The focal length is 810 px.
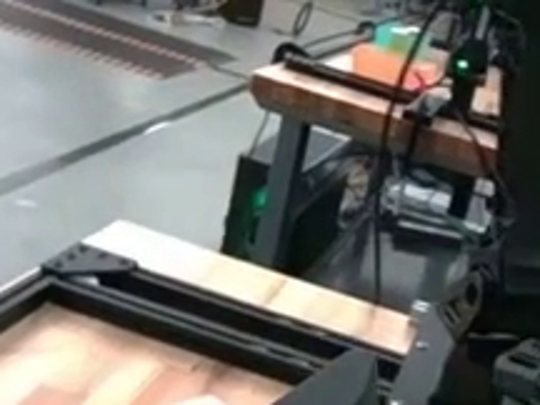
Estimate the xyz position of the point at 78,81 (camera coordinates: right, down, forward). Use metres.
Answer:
(-0.921, -0.601, 4.395)

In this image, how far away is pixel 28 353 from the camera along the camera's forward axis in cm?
66.8

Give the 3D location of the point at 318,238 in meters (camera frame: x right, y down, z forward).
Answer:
(0.149, 0.106, 2.376)

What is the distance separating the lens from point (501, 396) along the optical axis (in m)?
0.64

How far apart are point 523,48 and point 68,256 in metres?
0.45

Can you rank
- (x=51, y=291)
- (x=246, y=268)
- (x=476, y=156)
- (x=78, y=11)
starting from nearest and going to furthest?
(x=51, y=291)
(x=246, y=268)
(x=476, y=156)
(x=78, y=11)

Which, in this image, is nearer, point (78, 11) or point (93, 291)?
point (93, 291)

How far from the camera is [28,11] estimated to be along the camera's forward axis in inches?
216.94

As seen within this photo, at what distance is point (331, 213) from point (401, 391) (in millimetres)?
1795

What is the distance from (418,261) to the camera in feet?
9.62

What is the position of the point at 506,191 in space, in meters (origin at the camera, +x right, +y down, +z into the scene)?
(0.176, -0.009, 0.587)

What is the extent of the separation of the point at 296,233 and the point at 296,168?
27.6 centimetres

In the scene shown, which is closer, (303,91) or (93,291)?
(93,291)

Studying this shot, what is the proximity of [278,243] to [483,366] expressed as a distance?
1.39 metres

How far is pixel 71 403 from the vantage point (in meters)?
0.62

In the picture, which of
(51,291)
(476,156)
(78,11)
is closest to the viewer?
(51,291)

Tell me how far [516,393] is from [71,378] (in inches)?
13.57

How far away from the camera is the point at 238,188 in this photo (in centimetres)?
230.9

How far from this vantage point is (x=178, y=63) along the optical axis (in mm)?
5104

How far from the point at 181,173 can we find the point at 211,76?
64.57 inches

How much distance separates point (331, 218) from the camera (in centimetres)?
246.3

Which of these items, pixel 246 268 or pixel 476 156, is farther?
pixel 476 156

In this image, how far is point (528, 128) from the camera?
56.8 centimetres
